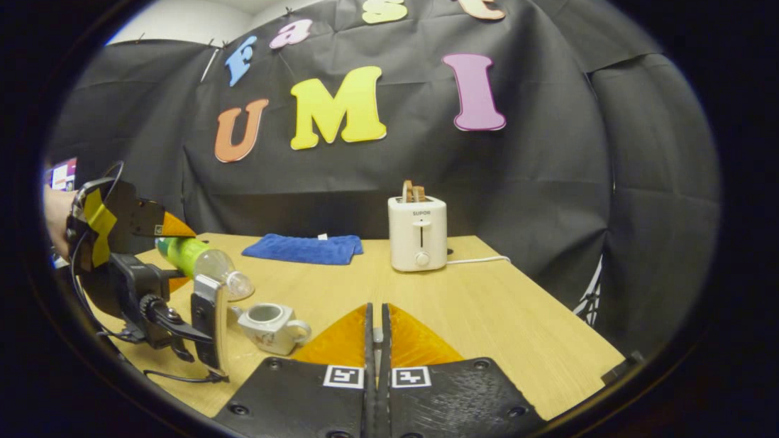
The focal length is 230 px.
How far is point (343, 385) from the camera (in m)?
0.061
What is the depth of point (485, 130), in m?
0.572
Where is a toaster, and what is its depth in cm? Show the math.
Position in the image: (418, 232)
Endpoints: (389, 234), (447, 233)
Size in pixels = sqrt((447 - 389)^2 + (234 - 233)^2) = 58 px
Actual size ≈ 12.2 cm
Depth = focal length * actual size / size in pixels = 230 * 12.2 / 58 = 48.4 cm
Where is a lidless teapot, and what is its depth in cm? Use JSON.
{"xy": [272, 326], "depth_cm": 20.4}
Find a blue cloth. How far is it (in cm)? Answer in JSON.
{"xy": [303, 248], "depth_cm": 65.4}
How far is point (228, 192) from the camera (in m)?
0.883
